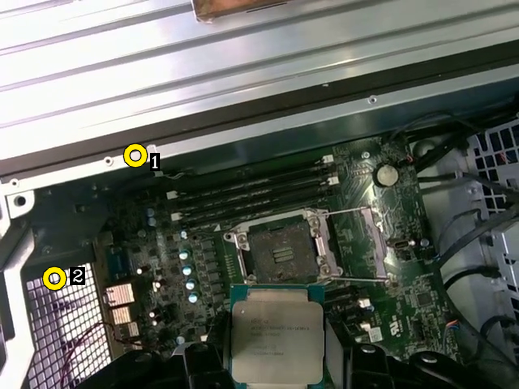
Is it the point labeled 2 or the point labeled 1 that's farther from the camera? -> the point labeled 2
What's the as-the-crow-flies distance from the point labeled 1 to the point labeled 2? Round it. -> 24 cm
